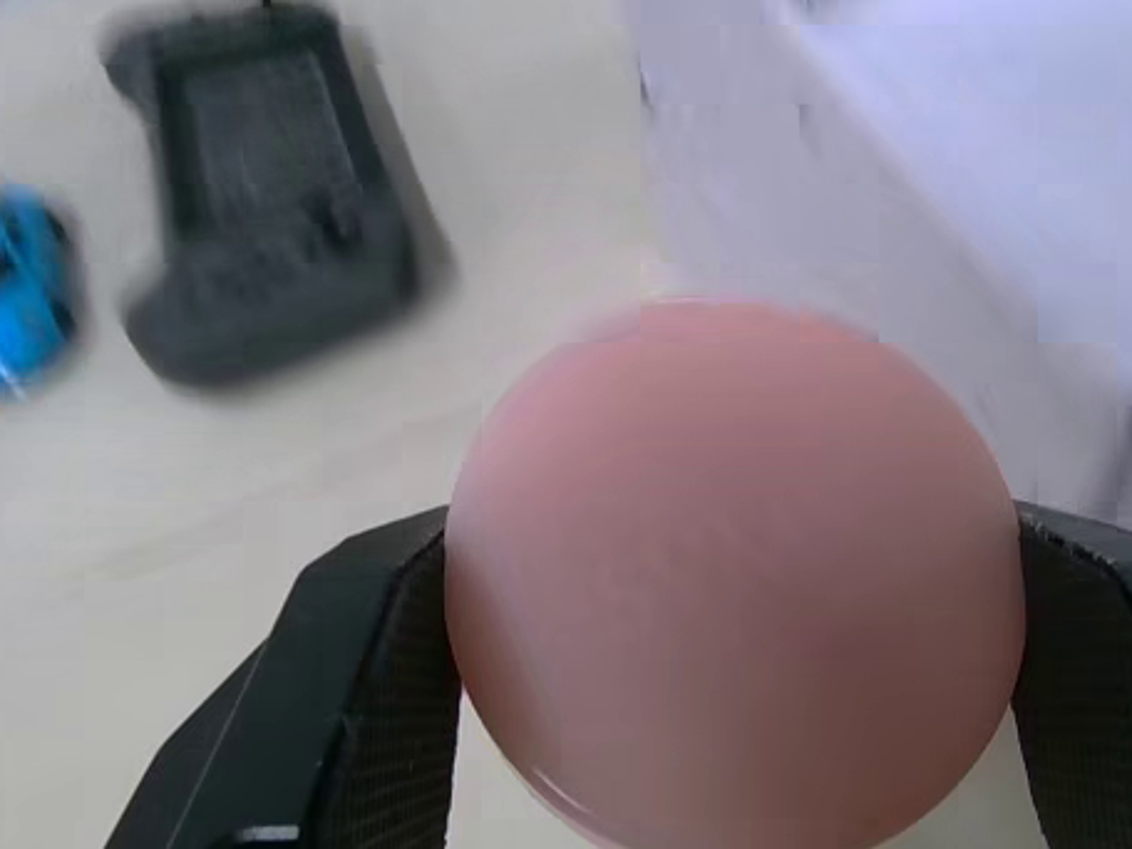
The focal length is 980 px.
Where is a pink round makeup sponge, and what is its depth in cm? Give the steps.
Position in the image: (736, 624)
Opposite edges: (448, 588), (1021, 588)
Size in pixels = 1021 - 448 = 573 px
Physical size ≈ 4.9 cm
Distance = focal length × physical size / size in pixels = 980 × 4.9 / 573 = 8.4 cm
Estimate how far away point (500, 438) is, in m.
0.085
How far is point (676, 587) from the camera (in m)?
0.078
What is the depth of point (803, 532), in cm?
7.9
